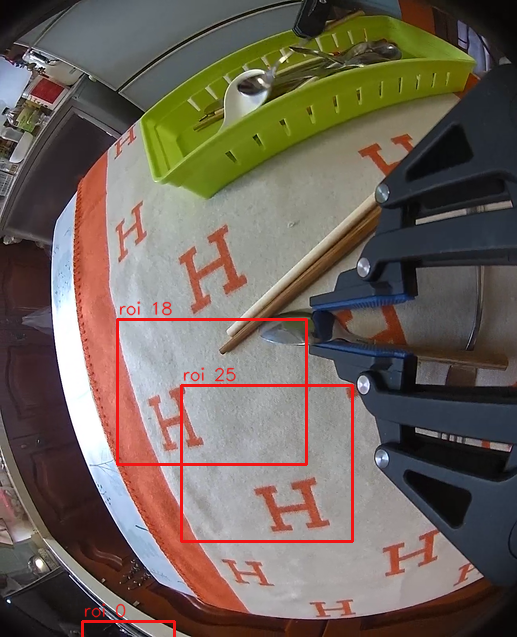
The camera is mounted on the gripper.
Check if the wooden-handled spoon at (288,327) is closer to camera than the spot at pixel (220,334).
Yes.
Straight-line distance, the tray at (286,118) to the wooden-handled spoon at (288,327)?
About 129 millimetres.
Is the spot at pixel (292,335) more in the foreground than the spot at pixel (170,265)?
Yes.
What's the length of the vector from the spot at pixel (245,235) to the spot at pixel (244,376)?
About 89 millimetres.
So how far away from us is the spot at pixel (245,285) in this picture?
About 148 millimetres.
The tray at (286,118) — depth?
About 109 millimetres.
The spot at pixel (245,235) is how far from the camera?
About 149 millimetres.
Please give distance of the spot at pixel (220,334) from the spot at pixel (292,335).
About 50 millimetres.
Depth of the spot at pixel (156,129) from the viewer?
About 157 millimetres.
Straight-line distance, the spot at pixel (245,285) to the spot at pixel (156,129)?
About 174 millimetres.
